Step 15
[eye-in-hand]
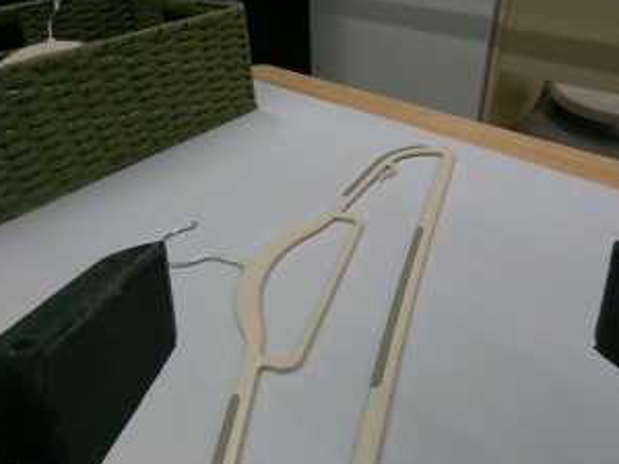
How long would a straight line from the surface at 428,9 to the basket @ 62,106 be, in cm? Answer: 133.1 centimetres
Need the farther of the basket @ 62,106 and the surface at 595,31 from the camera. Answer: The surface at 595,31
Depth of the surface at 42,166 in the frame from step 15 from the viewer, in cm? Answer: 41.3 centimetres
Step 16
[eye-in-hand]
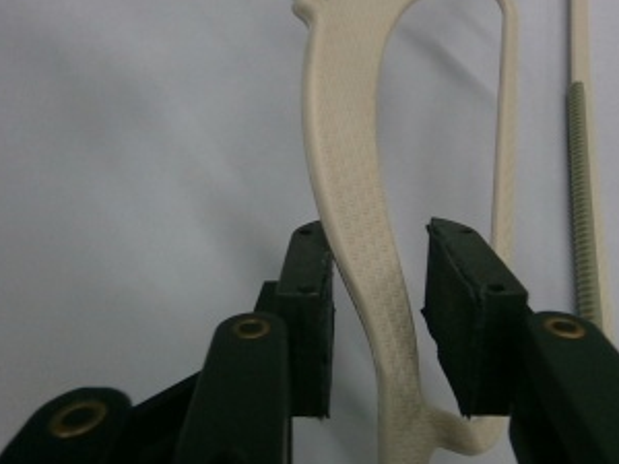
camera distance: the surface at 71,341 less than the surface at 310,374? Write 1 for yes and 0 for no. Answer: 0
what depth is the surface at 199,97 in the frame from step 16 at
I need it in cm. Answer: 15.9 centimetres
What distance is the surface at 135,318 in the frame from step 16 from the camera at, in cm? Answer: 12.3 centimetres
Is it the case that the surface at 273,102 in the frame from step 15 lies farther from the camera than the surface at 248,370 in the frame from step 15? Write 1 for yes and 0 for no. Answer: 1
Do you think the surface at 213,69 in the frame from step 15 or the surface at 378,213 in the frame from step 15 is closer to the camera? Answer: The surface at 378,213 in the frame from step 15
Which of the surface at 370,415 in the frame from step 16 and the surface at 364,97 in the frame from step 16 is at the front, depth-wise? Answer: The surface at 364,97 in the frame from step 16
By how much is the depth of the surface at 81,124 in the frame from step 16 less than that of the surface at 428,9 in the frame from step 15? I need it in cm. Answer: 127.4 centimetres
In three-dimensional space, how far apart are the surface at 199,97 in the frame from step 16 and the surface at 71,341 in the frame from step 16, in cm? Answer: 8.8 centimetres
